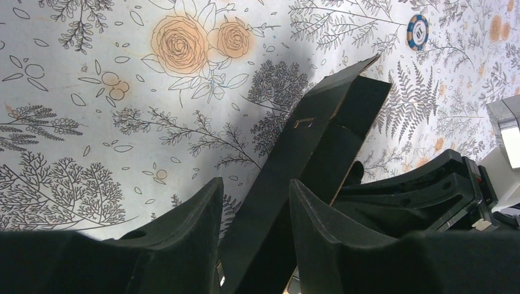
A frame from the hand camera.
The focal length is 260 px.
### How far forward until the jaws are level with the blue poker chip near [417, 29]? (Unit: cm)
Estimated 22.8 centimetres.

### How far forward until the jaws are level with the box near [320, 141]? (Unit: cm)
Estimated 3.8 centimetres.

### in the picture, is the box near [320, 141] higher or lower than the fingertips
In the picture, the box near [320, 141] appears higher than the fingertips.

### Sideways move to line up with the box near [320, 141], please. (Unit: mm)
Something like 42 millimetres right.

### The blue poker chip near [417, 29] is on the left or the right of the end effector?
The blue poker chip near [417, 29]? right.

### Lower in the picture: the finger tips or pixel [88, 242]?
Pixel [88, 242] is lower in the picture.

